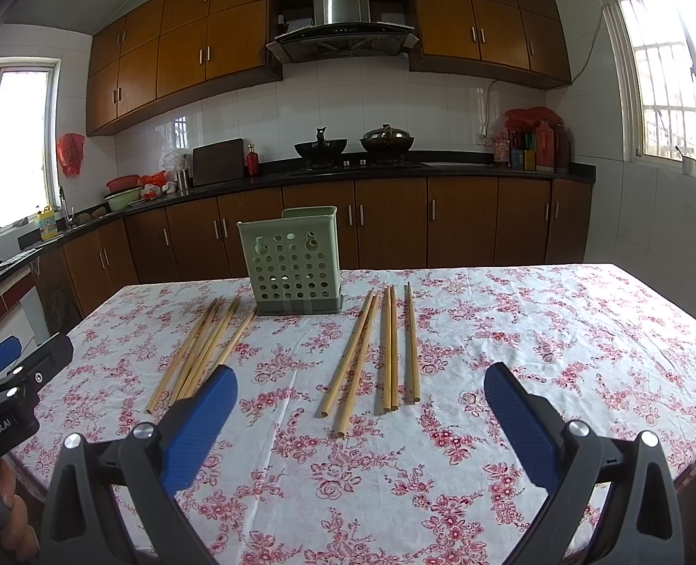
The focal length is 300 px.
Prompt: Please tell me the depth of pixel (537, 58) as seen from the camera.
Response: About 122.1cm.

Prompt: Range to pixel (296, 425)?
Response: About 24.2cm.

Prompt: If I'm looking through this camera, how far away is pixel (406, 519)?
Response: About 15.3cm.

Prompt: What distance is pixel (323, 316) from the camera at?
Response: About 42.0cm.

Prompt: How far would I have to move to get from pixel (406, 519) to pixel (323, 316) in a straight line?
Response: About 30.0cm.

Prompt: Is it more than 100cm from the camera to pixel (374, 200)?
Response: Yes.

